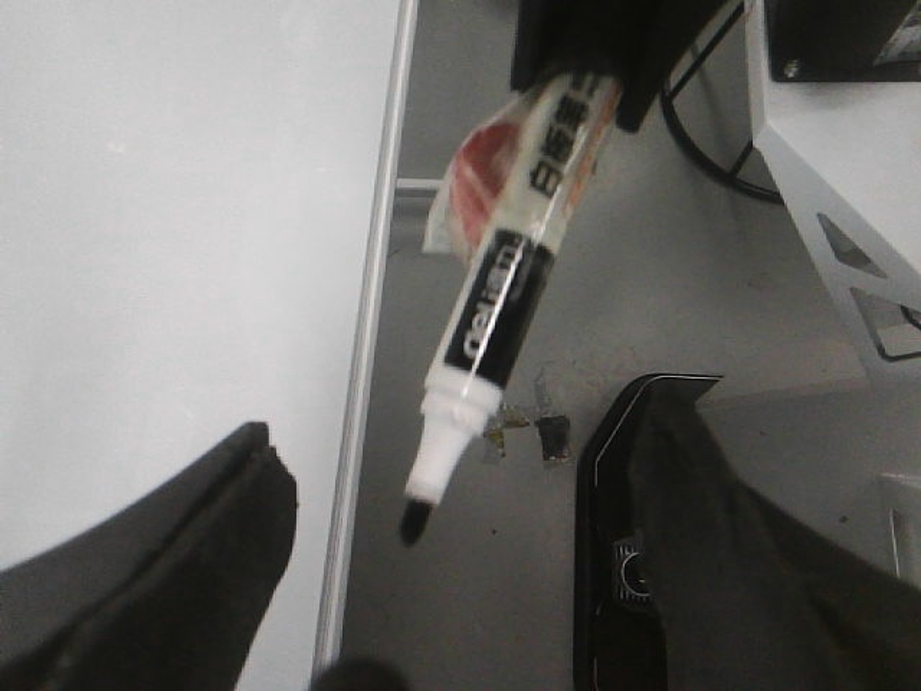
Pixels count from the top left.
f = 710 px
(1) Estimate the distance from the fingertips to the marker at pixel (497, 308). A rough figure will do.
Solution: 4 centimetres
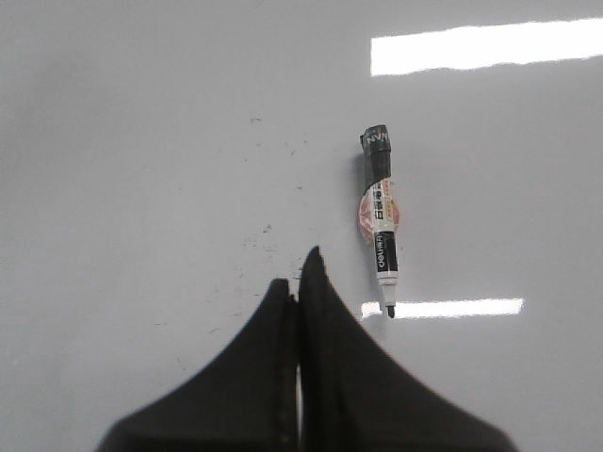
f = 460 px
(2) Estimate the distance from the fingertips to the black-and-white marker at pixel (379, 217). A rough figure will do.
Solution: 22 centimetres
